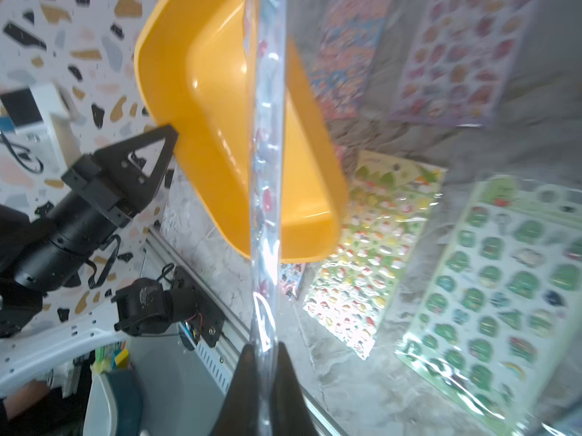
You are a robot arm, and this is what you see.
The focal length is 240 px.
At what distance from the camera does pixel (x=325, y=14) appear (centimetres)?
38.1 centimetres
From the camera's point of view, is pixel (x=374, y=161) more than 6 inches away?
yes
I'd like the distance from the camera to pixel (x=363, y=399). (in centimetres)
30.1 centimetres
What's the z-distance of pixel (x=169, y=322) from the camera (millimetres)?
436 millimetres
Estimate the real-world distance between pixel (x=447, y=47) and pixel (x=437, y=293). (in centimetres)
24.5 centimetres
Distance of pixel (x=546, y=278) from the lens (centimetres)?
22.6 centimetres
